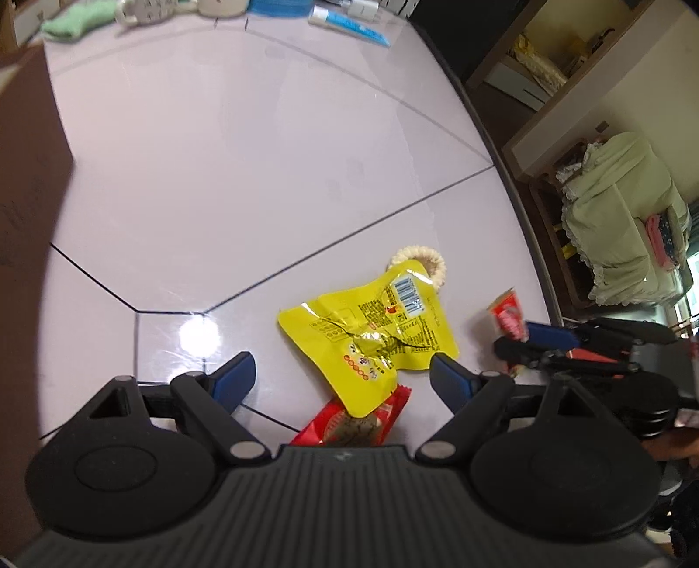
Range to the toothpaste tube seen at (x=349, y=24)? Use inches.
The camera is separated from the toothpaste tube seen at (x=349, y=24) by 15.6 inches.
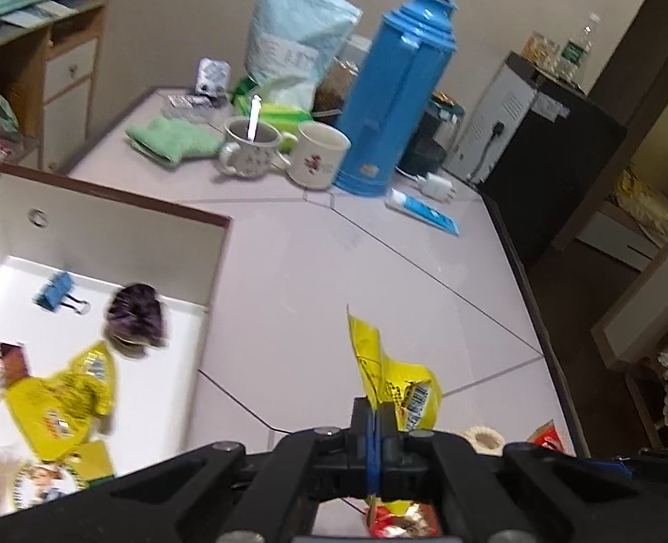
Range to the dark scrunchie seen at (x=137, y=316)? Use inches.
The camera is separated from the dark scrunchie seen at (x=137, y=316) by 15.6 inches.
